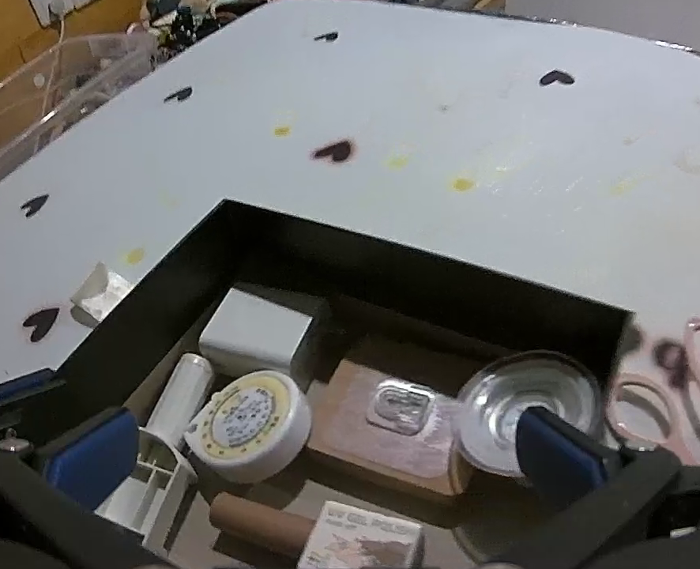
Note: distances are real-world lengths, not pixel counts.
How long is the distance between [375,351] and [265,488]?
0.080 meters

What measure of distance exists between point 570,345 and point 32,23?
1.167 metres

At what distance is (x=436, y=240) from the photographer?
34.0cm

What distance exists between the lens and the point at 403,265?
0.246 m

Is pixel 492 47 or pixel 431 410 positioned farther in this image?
pixel 492 47

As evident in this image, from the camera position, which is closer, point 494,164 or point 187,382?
point 187,382

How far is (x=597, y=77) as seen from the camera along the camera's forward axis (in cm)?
43.8

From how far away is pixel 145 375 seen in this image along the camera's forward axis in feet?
0.887

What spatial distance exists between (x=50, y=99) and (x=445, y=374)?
0.833 metres

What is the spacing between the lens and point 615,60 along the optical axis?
45.5 cm

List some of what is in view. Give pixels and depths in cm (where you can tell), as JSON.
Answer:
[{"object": "brown wooden board", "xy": [389, 429], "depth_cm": 23.9}, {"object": "round yellow-white tin", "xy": [250, 425], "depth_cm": 24.1}, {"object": "white block", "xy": [253, 330], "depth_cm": 27.4}, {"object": "clear round lidded jar", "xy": [494, 412]}, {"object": "black open box", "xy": [178, 275], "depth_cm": 27.2}]

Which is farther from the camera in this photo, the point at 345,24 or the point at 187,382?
the point at 345,24

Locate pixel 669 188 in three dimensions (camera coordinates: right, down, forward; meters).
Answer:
(0.205, -0.060, 0.335)

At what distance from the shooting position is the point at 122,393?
260 mm

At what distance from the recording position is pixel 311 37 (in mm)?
584

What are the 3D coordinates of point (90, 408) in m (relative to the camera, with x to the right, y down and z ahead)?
(-0.116, 0.056, 0.242)

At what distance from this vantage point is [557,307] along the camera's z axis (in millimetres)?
213

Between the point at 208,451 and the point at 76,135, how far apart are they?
43.1 centimetres
